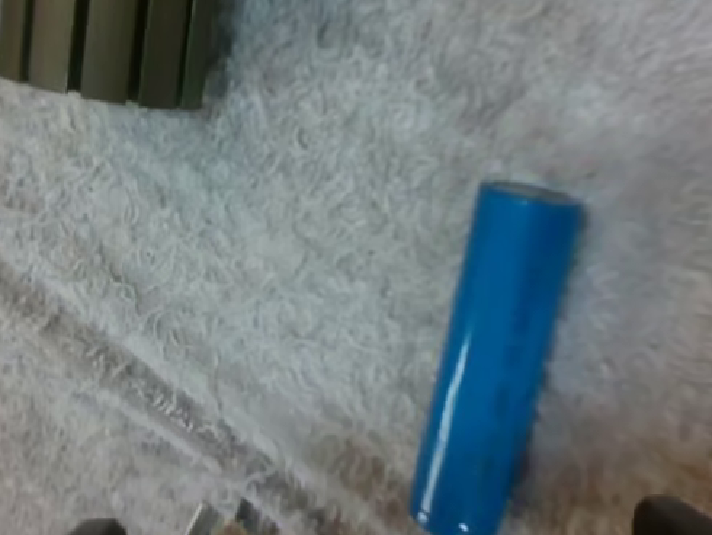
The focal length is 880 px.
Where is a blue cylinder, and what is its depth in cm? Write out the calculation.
Location: (526, 227)
Endpoints: (444, 352), (541, 376)
Size in the image = sqrt((541 - 444)^2 + (376 - 352)^2) = 100 px
Actual size ≈ 1.8 cm
Distance from the camera = focal length * actual size / size in the image = 880 * 1.8 / 100 = 15.8 cm
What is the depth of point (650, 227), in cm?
15.2
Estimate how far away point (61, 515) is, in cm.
23.5
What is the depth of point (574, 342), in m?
0.161
